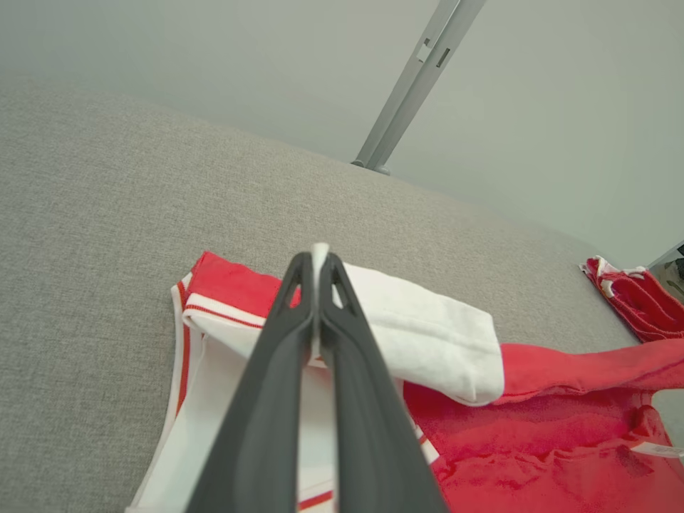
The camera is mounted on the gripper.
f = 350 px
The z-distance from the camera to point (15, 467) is 127 millimetres.
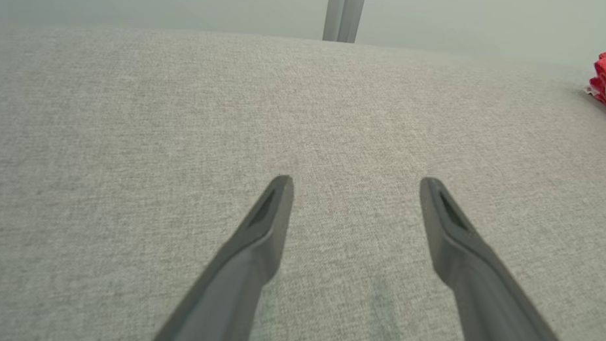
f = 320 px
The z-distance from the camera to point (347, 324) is 119 millimetres.
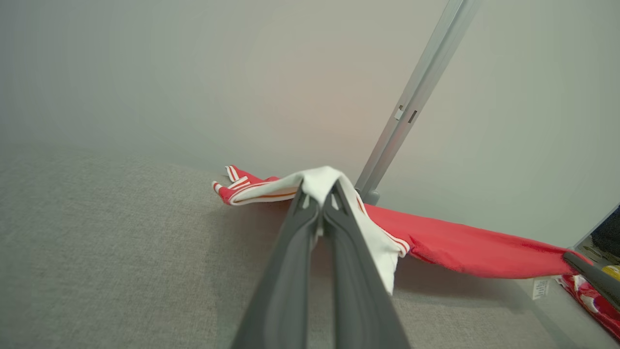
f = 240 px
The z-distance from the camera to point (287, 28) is 480 millimetres.
